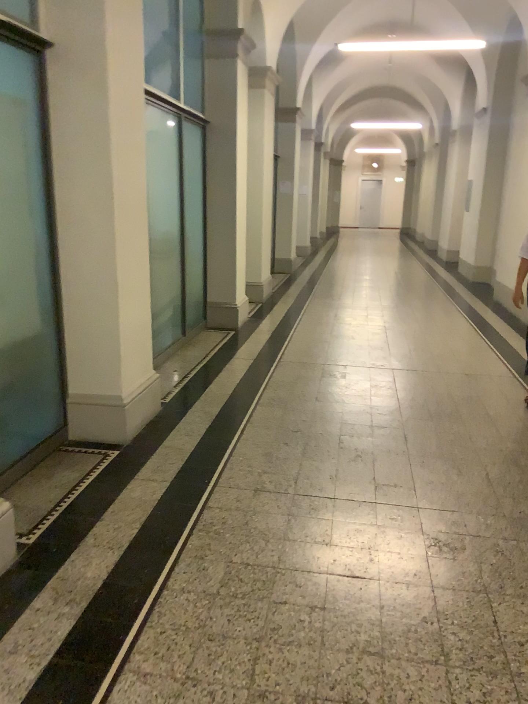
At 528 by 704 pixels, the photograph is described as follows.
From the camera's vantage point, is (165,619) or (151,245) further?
(151,245)

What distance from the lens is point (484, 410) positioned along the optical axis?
164 inches

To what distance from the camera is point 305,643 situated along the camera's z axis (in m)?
1.95

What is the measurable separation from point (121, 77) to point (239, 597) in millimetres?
2733

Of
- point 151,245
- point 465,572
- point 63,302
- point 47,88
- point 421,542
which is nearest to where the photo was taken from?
point 465,572

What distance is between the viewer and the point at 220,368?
4.92 meters

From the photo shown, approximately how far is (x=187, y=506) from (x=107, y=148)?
6.29 ft

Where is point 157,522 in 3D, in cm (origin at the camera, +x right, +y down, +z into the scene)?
(-48, 81, 264)

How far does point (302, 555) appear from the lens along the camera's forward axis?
2430 millimetres

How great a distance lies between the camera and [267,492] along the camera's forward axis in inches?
116

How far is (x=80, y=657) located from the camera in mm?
1855

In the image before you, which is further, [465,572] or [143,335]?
[143,335]

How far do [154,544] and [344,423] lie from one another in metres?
1.75

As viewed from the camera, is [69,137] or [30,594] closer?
[30,594]

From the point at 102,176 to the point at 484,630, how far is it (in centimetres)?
276

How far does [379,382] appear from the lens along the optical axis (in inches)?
187

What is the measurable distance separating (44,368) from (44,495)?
75cm

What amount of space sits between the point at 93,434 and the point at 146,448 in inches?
13.4

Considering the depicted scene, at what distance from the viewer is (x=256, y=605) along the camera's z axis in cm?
212

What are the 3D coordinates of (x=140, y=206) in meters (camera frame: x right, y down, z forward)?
(-0.73, -0.83, 3.49)

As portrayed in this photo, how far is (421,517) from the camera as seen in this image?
2.74 metres

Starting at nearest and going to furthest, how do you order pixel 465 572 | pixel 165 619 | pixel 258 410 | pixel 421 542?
pixel 165 619 < pixel 465 572 < pixel 421 542 < pixel 258 410

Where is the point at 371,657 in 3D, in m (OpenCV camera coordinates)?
(0.35, 1.02, 1.90)
